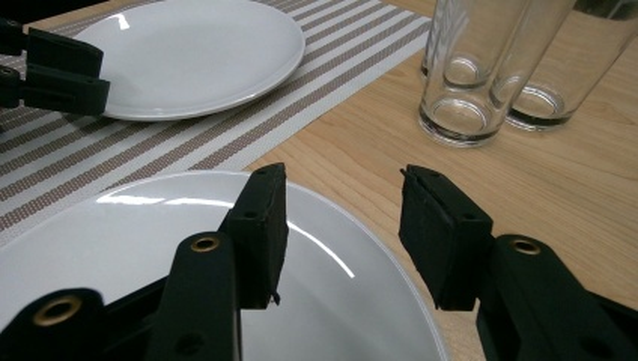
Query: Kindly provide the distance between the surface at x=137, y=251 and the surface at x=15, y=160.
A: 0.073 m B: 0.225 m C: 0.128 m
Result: C
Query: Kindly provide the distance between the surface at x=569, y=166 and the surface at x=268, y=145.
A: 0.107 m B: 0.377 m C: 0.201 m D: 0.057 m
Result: C
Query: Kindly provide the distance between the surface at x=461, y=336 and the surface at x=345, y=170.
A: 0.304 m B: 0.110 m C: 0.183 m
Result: B
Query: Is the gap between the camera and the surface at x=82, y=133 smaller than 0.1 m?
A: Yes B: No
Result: B
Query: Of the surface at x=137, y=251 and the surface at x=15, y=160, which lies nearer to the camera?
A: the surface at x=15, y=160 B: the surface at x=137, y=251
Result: B
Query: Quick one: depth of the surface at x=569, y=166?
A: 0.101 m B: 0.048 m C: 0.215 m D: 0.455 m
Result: C
